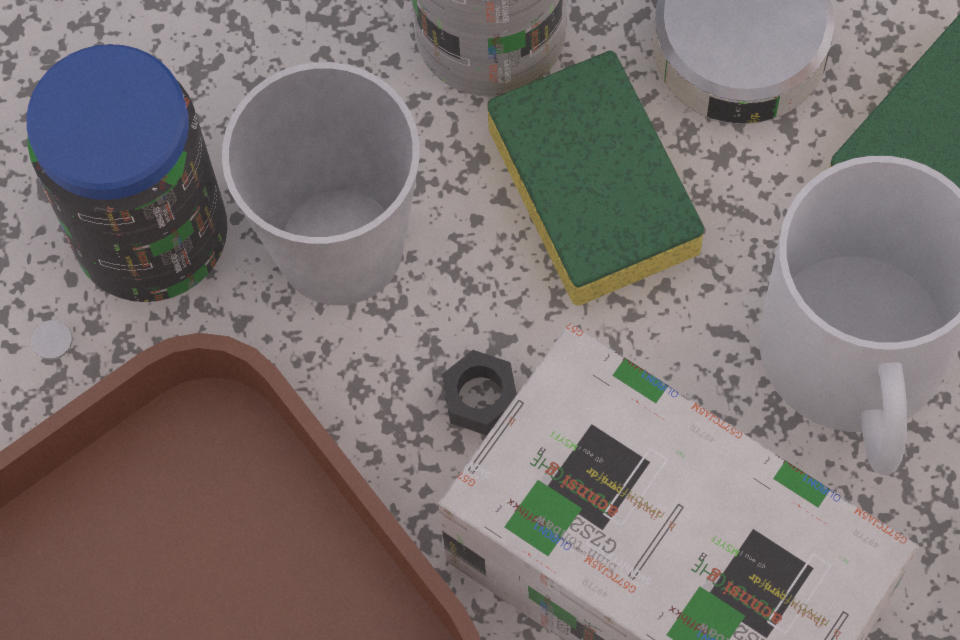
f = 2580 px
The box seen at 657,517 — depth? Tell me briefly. Estimated at 1.074 m.
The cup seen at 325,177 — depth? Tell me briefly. Estimated at 1.217 m.
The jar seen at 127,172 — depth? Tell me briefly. Estimated at 1.091 m.
